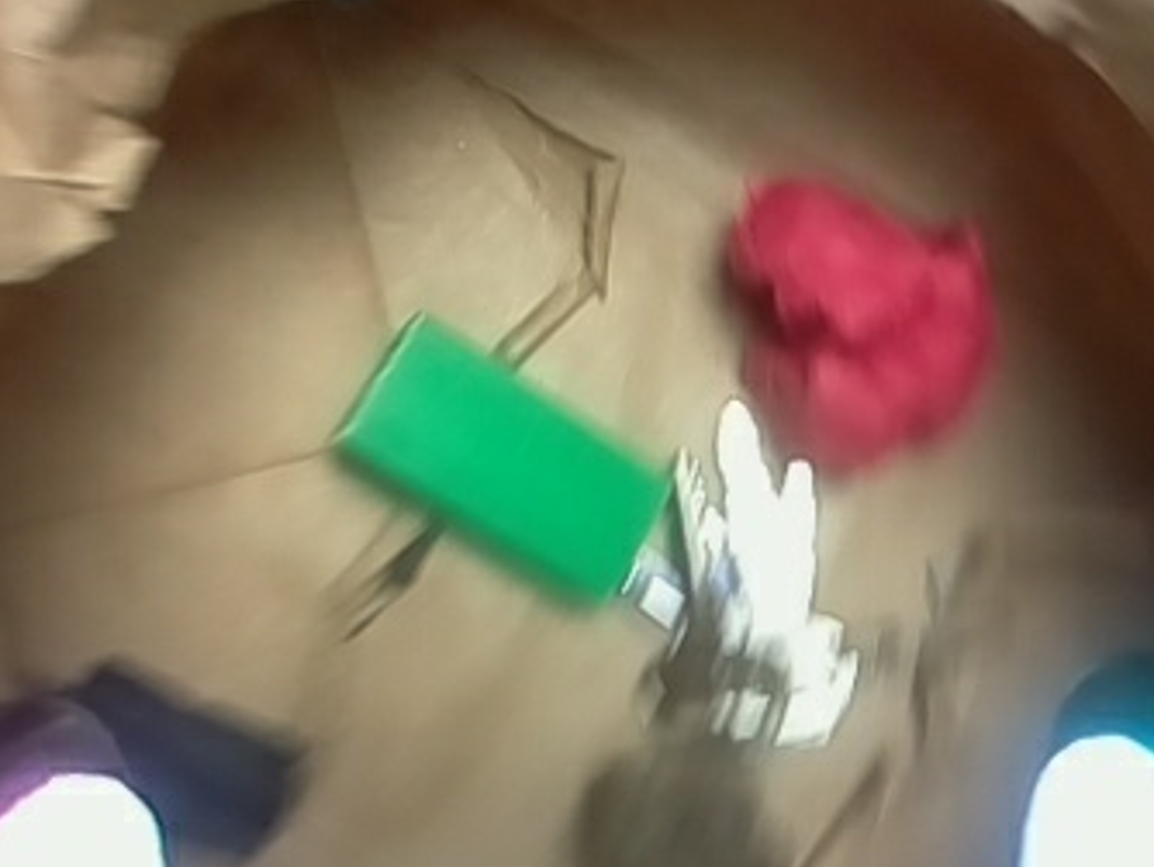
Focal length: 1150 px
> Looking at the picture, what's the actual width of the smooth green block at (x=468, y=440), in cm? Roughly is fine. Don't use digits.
Three centimetres
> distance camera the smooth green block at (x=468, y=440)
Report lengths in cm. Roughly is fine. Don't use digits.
Twenty-two centimetres
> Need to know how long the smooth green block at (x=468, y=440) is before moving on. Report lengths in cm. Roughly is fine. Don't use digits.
Six centimetres
